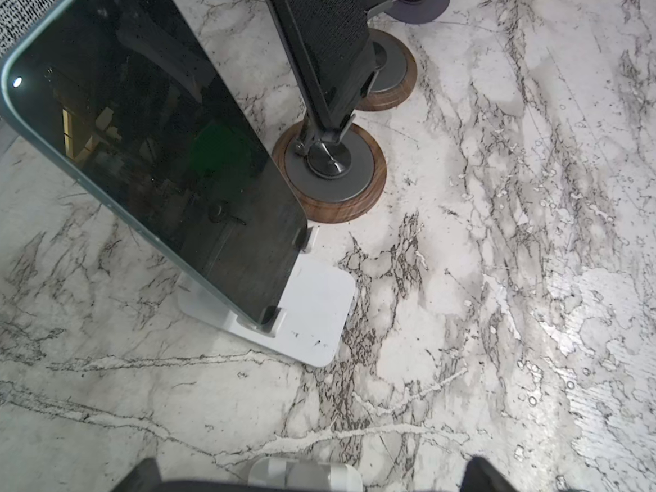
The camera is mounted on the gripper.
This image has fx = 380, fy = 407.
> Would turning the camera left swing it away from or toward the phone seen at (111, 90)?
toward
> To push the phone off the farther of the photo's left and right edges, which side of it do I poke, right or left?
left
